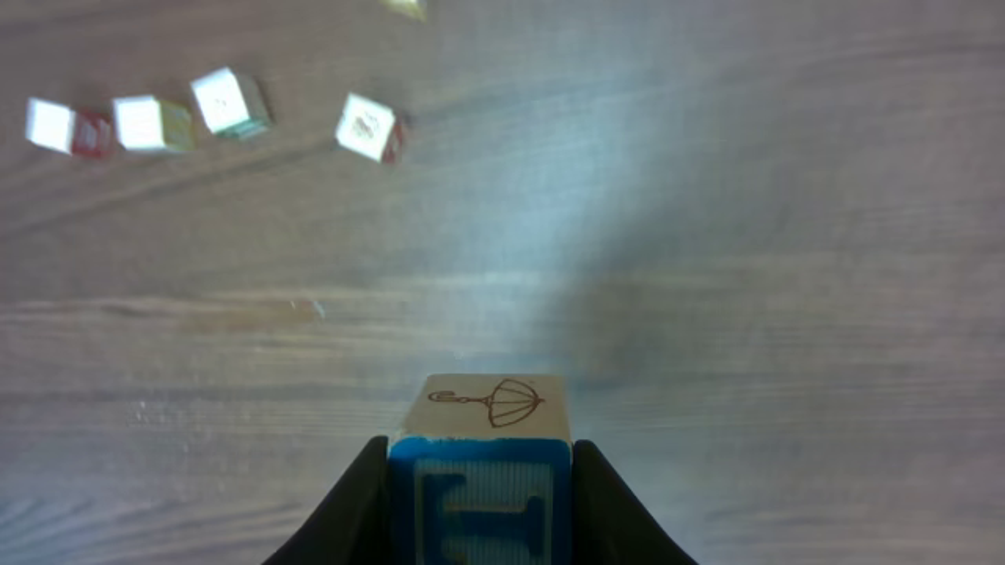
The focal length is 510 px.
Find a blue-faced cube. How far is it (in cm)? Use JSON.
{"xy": [479, 455], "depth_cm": 7.9}
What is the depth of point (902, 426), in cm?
31.2
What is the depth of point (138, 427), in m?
0.40
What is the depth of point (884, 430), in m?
0.31
